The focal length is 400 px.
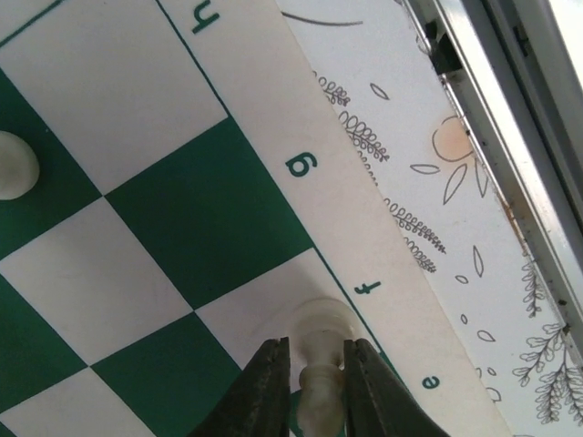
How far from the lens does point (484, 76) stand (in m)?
0.10

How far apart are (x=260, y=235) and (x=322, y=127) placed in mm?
30

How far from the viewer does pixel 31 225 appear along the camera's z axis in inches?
3.94

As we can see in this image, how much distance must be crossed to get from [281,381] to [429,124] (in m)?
0.07

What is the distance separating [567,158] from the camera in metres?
0.10

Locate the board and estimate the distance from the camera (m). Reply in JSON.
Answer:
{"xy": [176, 218], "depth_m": 0.098}

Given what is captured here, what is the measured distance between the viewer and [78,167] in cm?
9.5

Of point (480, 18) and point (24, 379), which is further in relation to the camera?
point (24, 379)

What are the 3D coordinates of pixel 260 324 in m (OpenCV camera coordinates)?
(-0.008, 0.029, 0.107)

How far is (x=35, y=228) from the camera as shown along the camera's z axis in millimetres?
101

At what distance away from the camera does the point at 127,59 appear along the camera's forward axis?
0.09 metres

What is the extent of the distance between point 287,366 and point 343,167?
0.05 metres

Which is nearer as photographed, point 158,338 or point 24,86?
point 24,86

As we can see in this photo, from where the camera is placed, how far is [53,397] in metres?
0.12

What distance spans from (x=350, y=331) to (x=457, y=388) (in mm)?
39

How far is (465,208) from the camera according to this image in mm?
96

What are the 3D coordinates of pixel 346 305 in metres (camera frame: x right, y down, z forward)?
(0.015, 0.023, 0.104)
